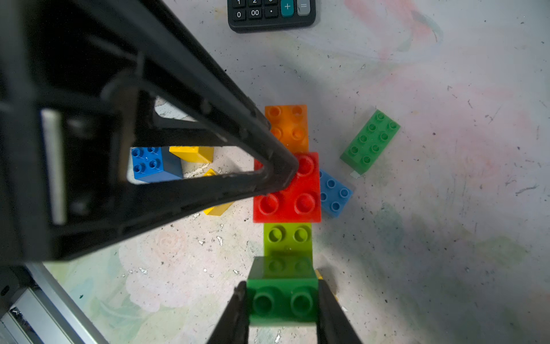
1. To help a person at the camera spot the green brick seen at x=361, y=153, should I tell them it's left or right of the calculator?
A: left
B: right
B
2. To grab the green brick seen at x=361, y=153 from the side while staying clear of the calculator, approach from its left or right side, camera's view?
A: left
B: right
B
